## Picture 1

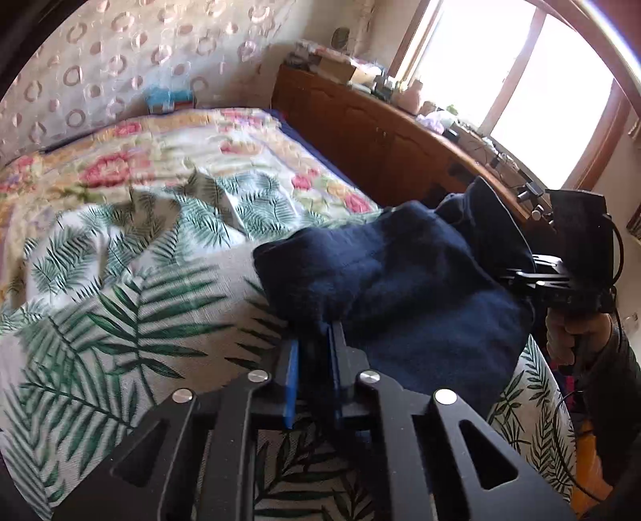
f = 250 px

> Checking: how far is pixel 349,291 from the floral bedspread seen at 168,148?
85.5 cm
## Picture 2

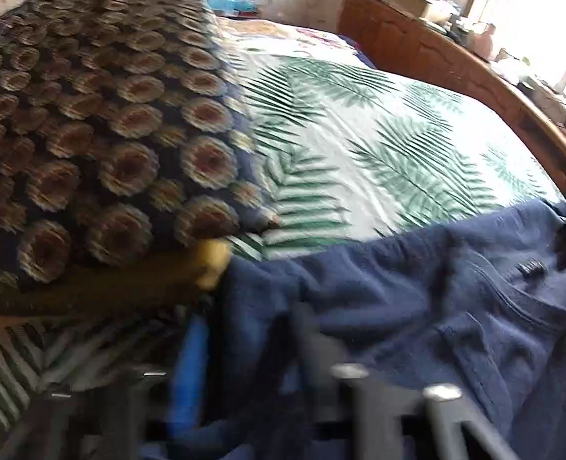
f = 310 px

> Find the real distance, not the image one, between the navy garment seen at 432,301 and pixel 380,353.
4.4 cm
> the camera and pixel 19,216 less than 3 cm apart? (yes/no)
no
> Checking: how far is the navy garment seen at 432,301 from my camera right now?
14.6 cm
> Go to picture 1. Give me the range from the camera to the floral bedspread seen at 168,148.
66.3 cm
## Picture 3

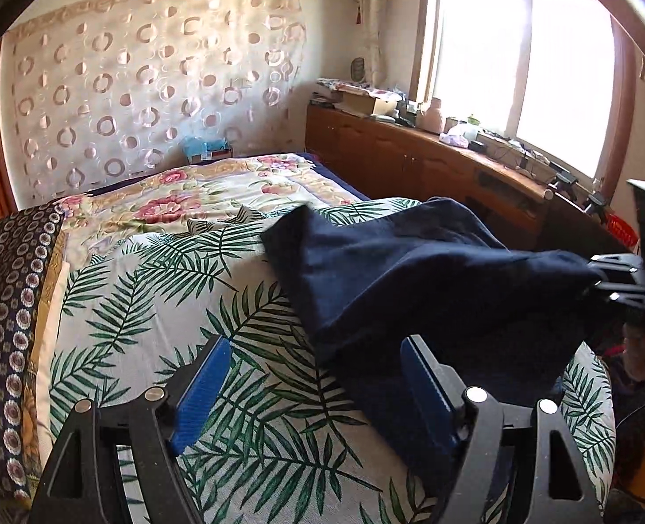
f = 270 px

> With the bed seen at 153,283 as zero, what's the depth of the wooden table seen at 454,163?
96.4 cm
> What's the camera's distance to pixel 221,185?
106.7 cm
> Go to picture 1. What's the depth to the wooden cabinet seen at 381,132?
116.6 cm
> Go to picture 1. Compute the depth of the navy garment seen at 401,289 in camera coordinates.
14.1 cm
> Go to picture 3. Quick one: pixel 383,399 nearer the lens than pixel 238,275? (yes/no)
yes
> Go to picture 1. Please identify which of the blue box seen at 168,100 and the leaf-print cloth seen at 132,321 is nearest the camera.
the leaf-print cloth
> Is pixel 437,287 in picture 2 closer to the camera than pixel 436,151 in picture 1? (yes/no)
yes
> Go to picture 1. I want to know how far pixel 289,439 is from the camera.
10.3 cm
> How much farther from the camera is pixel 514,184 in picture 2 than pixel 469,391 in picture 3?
21.6 cm
